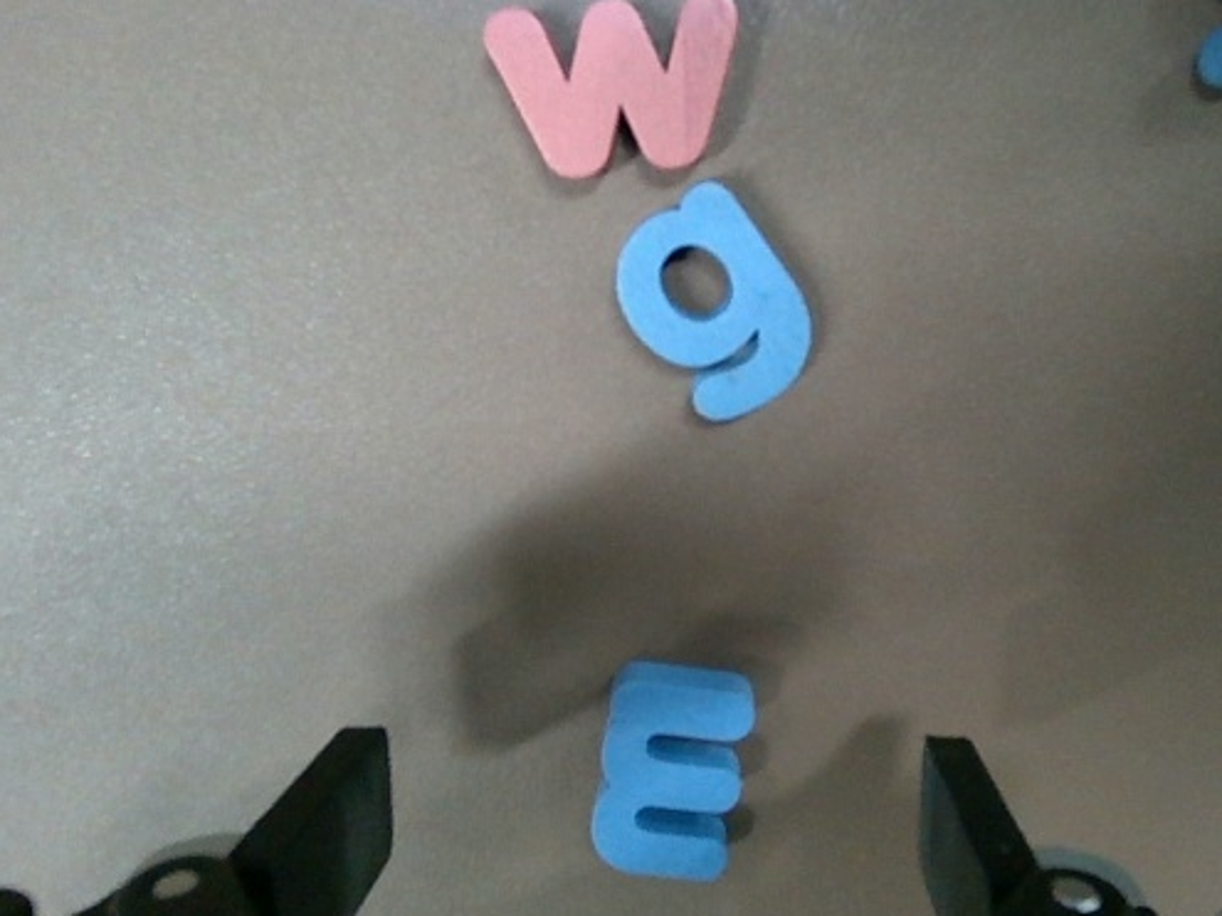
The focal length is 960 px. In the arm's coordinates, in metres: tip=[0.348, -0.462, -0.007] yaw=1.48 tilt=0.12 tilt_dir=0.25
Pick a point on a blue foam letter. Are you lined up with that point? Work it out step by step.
Blue foam letter: pixel (749, 346)
Where the gripper would land: (656, 787)
Error right in the image: about 0.017 m
Error up in the image: about 0.076 m
Image right, in the arm's axes = (cos(yaw), sin(yaw)) = (cos(1.48), sin(1.48)) = (0.091, 0.996)
Image up, in the arm's axes = (-sin(yaw), cos(yaw)) = (-0.996, 0.091)
Move = error right * image right + error up * image up = 0.017 * (0.091, 0.996) + 0.076 * (-0.996, 0.091) = (-0.074, 0.024) m
Goal = tip + move = (0.348, -0.462) + (-0.074, 0.024) = (0.274, -0.438) m
Distance to move = sqrt((-0.074)^2 + 0.024^2) = 0.078 m
Lined up (within 0.02 m)? 0.078 >= 0.02, so no
